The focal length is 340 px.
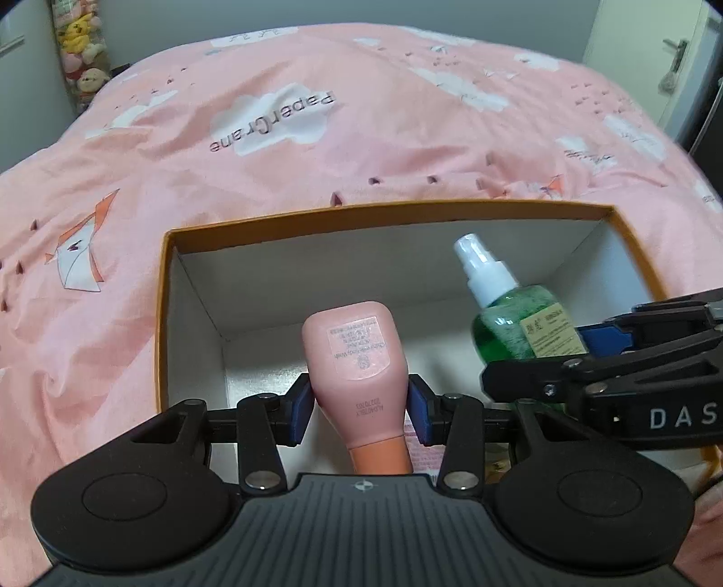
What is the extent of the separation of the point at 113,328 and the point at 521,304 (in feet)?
0.882

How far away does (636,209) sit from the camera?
0.839 ft

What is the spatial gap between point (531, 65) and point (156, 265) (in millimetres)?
1078

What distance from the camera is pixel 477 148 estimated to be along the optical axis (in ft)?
1.182

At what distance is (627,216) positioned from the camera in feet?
0.833

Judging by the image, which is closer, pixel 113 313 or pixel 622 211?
pixel 113 313

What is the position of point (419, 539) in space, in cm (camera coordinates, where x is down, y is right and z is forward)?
(4.0, 0.9, 4.6)

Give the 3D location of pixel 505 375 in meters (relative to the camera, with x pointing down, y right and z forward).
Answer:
(0.030, 0.059, 0.129)

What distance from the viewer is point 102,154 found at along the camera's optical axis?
1.052ft

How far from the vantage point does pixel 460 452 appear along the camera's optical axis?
0.235 feet

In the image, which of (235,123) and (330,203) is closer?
(330,203)

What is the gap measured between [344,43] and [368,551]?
0.602 metres

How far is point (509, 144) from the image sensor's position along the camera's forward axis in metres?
0.409

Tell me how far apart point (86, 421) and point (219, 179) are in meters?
0.275

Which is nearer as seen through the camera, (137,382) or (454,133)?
(137,382)

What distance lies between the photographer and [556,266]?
26.6 cm

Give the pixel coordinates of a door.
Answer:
(651, 50)

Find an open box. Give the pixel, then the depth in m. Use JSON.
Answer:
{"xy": [389, 212], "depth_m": 0.162}

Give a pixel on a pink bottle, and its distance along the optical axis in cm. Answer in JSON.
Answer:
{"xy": [357, 361], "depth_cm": 13.1}

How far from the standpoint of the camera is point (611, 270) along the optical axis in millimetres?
214
